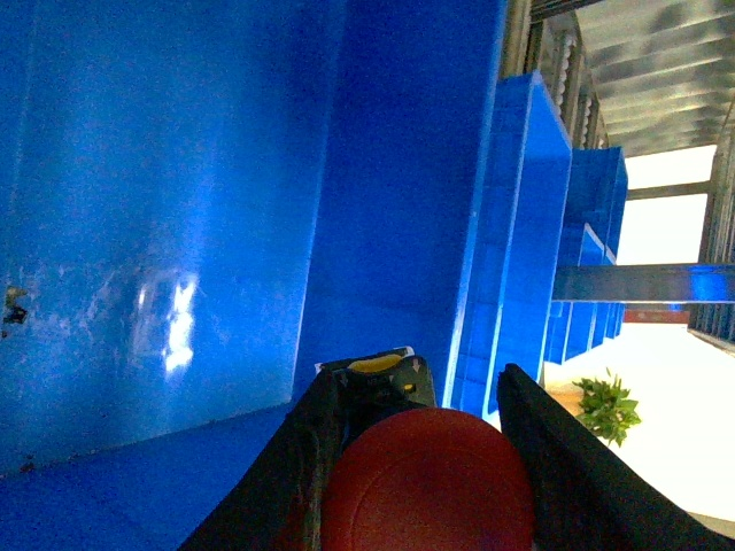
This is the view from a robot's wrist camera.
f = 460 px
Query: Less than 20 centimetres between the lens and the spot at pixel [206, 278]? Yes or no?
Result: No.
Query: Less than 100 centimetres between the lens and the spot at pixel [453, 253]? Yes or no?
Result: Yes.
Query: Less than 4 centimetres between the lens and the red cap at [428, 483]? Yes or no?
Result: No.
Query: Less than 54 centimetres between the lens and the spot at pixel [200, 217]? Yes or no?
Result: Yes.
